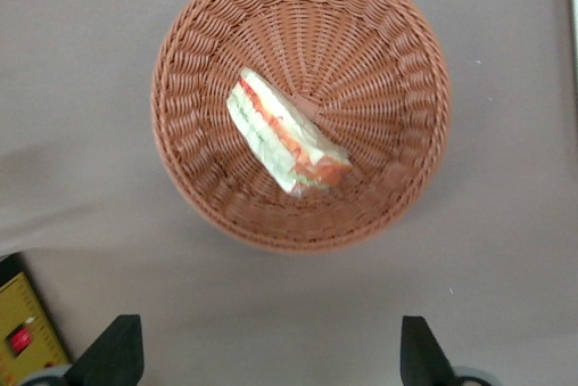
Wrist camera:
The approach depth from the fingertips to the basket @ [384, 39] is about 32 cm.
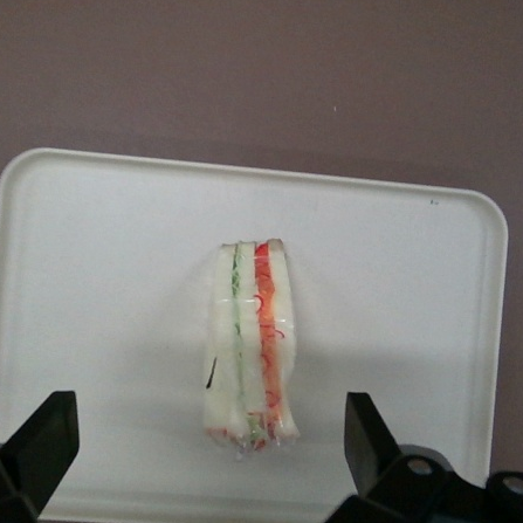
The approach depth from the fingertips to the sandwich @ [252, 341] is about 10 cm.
